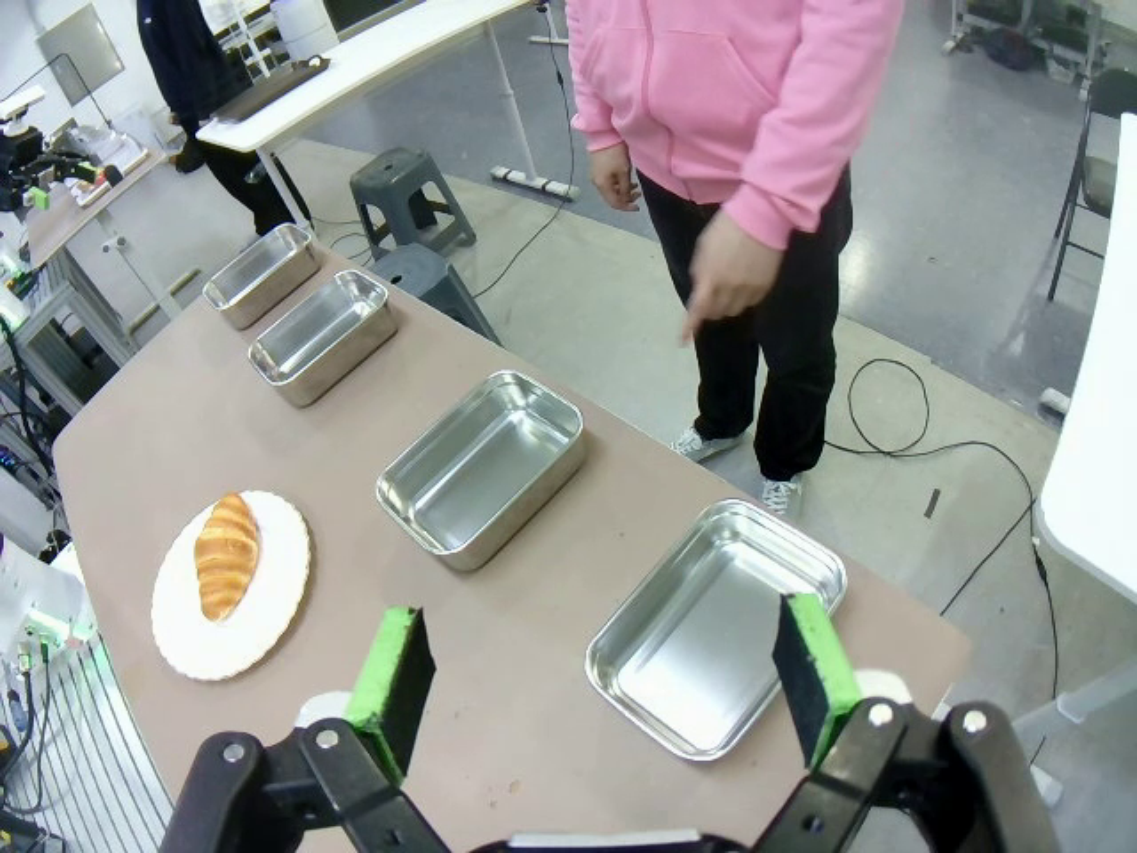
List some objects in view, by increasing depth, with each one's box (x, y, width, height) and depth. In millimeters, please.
1. white table: [1014, 114, 123, 629]; 453 mm
2. white table: [55, 249, 915, 602]; 468 mm
3. shallow metal tray: [586, 499, 261, 262]; 476 mm
4. white plate: [151, 490, 160, 191]; 565 mm
5. croissant: [194, 492, 65, 130]; 587 mm
6. shallow metal tray: [377, 371, 207, 199]; 628 mm
7. shallow metal tray: [249, 270, 147, 137]; 798 mm
8. shallow metal tray: [203, 224, 117, 105]; 962 mm
9. gray plastic stool: [368, 243, 133, 102]; 1670 mm
10. white table: [197, 0, 377, 222]; 1686 mm
11. white table: [27, 151, 154, 169]; 1715 mm
12. gray plastic stool: [350, 147, 126, 112]; 2134 mm

